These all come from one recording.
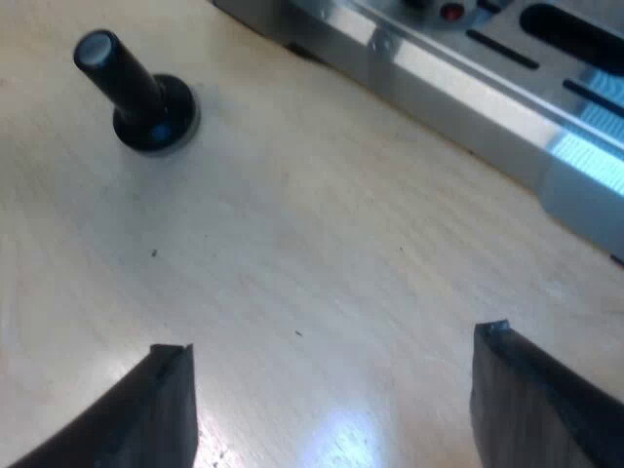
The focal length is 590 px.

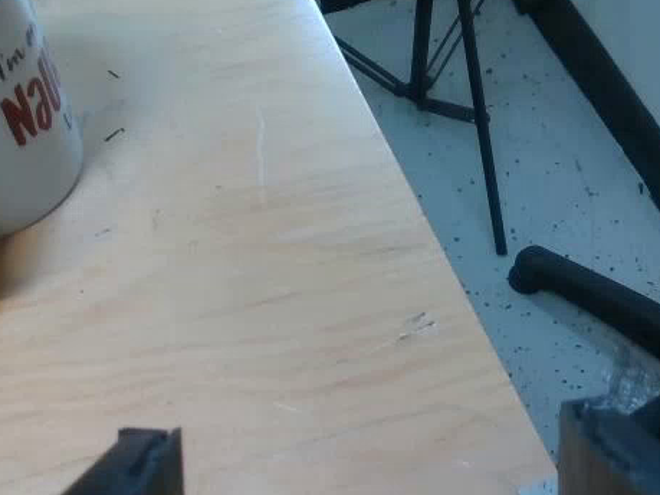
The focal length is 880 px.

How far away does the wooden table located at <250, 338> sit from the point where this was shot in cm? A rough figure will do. 32
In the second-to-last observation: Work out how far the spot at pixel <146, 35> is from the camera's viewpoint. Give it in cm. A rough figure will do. 38
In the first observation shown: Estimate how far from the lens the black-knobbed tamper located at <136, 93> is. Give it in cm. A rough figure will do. 32
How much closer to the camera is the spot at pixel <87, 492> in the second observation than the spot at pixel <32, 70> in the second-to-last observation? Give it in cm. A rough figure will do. 30
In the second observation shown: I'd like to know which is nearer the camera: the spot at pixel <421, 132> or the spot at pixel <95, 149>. spot at pixel <95, 149>
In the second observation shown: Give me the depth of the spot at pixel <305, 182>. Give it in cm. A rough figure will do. 37
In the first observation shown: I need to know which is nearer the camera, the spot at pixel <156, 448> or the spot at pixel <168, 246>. spot at pixel <156, 448>
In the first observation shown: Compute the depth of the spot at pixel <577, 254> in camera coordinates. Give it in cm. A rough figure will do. 28
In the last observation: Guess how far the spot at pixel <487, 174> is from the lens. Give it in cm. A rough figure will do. 112
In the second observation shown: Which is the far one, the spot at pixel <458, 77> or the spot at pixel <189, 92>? spot at pixel <458, 77>
